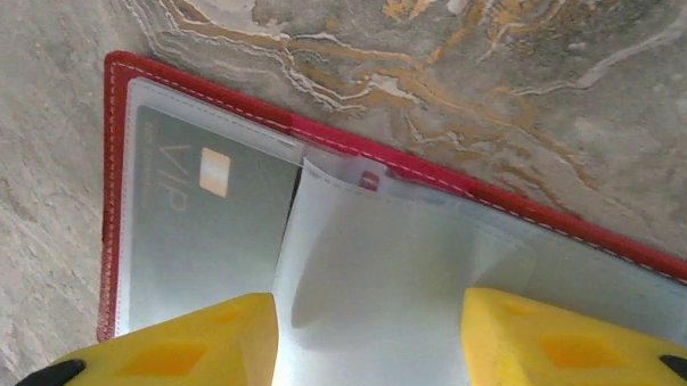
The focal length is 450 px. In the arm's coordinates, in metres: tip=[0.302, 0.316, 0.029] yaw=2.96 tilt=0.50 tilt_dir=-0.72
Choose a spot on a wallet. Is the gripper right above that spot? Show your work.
Wallet: at (513, 204)
Spot straight below the gripper: (379, 301)
Error right in the picture ≈ 0.026 m
Error up in the picture ≈ 0.023 m
Picture right, in the arm's axes = (cos(yaw), sin(yaw)) = (cos(2.96), sin(2.96)) = (-0.984, 0.181)
Picture up, in the arm's axes = (-sin(yaw), cos(yaw)) = (-0.181, -0.984)
Move = error right × picture right + error up × picture up = 0.026 × (-0.984, 0.181) + 0.023 × (-0.181, -0.984) = (-0.030, -0.018) m
Target = tip + move = (0.302, 0.316) + (-0.030, -0.018) = (0.272, 0.298) m
Distance to move = √((-0.030)² + (-0.018)²) = 0.035 m
Lined up (within 0.02 m)? 0.035 ≥ 0.02, so no
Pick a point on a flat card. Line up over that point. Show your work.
Flat card: at (205, 222)
Spot straight below the gripper: (379, 301)
Error right in the picture ≈ -0.049 m
Error up in the picture ≈ 0.011 m
Picture right, in the arm's axes = (cos(yaw), sin(yaw)) = (cos(2.96), sin(2.96)) = (-0.984, 0.181)
Picture up, in the arm's axes = (-sin(yaw), cos(yaw)) = (-0.181, -0.984)
Move = error right × picture right + error up × picture up = -0.049 × (-0.984, 0.181) + 0.011 × (-0.181, -0.984) = (0.046, -0.020) m
Target = tip + move = (0.302, 0.316) + (0.046, -0.020) = (0.348, 0.296) m
Distance to move = √(0.046² + (-0.020)²) = 0.050 m
Lined up before moving (within 0.02 m)? 0.050 ≥ 0.02, so no
